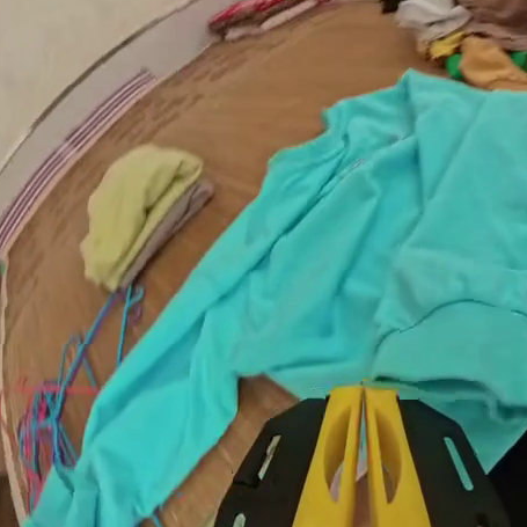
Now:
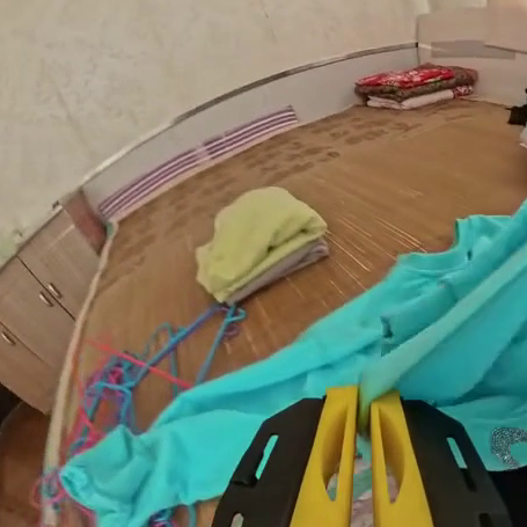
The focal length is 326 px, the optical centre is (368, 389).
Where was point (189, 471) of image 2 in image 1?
[137, 479]
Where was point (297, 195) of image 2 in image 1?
[163, 145]
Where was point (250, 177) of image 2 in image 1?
[119, 151]
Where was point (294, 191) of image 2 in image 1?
[161, 143]
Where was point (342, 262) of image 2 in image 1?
[230, 196]
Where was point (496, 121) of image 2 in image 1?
[368, 14]
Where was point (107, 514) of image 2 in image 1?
out of view
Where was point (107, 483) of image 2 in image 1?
out of view
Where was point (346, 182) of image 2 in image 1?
[218, 117]
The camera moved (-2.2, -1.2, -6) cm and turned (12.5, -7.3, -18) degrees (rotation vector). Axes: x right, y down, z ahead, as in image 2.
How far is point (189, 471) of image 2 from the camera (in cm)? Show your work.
In image 1: (137, 479)
Lens distortion: too large to triangulate
Depth ≈ 38.1 cm
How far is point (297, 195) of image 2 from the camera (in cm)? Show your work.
In image 1: (163, 145)
Lens distortion: too large to triangulate
Depth ≈ 84.4 cm
